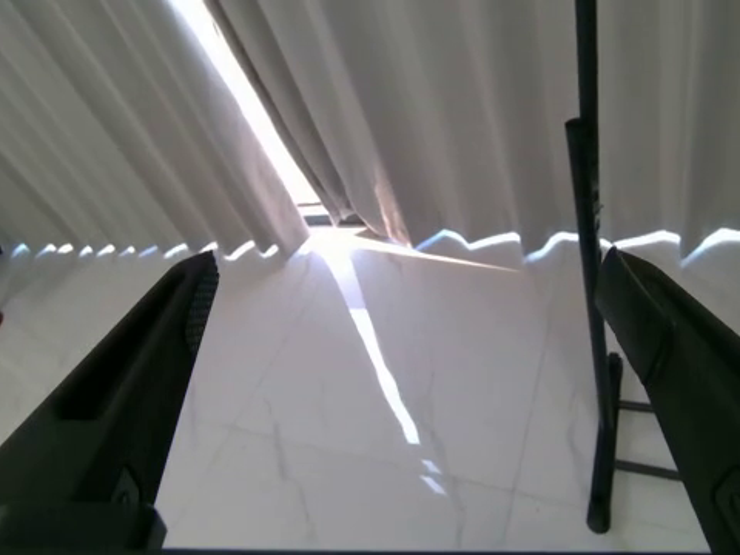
[INFO] pixel column 2, row 122 depth from viewpoint (m): 2.04
[INFO] pixel column 679, row 500 vs pixel column 390, row 105 nearer camera: pixel column 679, row 500
[INFO] pixel column 574, row 420 distance to camera (m): 1.12
[INFO] distance pixel column 574, row 420 to pixel column 679, row 500 (m): 0.24
[INFO] Euclidean pixel column 390, row 105–pixel column 421, row 213 (m): 0.38
